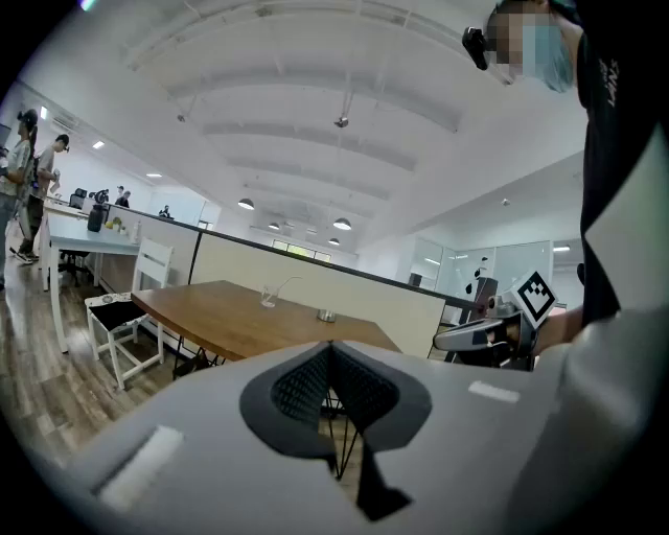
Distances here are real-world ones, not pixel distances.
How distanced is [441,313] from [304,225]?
20.750ft

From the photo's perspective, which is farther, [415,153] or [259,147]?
[259,147]

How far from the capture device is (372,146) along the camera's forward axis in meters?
2.992

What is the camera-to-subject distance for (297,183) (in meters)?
4.648

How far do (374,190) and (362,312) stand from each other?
4337mm

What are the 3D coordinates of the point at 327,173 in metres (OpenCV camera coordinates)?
(-0.180, -2.591, 4.069)

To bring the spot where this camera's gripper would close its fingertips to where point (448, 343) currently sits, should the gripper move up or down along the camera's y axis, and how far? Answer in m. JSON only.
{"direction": "down", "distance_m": 0.054}

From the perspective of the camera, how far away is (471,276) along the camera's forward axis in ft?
10.687

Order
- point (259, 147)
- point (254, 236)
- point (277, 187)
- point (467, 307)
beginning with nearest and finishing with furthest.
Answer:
point (467, 307) < point (259, 147) < point (277, 187) < point (254, 236)

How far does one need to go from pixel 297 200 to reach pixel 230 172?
2.497 m

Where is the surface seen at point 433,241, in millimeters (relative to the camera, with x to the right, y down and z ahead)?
(2769, -671, 3961)

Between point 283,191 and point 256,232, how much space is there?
2.213m

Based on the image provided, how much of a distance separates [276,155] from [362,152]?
2.261m

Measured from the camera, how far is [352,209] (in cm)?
538.6

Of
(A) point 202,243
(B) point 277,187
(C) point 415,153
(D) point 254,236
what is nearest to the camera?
(A) point 202,243

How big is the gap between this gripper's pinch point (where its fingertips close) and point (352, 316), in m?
0.885

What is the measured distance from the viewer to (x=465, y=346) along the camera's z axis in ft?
0.535

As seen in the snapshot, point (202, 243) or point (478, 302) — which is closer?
point (202, 243)

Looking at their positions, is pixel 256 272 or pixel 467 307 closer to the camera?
pixel 256 272

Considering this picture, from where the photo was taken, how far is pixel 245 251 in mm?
901

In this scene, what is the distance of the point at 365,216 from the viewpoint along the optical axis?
18.004ft

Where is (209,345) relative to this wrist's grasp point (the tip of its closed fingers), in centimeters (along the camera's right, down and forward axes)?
(-31.8, 14.5, 19.8)

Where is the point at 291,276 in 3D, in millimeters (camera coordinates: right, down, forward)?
(-257, 63, 921)

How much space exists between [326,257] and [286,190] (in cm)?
310.4

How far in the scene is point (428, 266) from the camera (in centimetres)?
391.3

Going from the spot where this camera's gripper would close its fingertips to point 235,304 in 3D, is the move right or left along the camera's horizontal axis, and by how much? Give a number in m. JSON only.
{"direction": "left", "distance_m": 0.429}

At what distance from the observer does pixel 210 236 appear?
0.883 metres
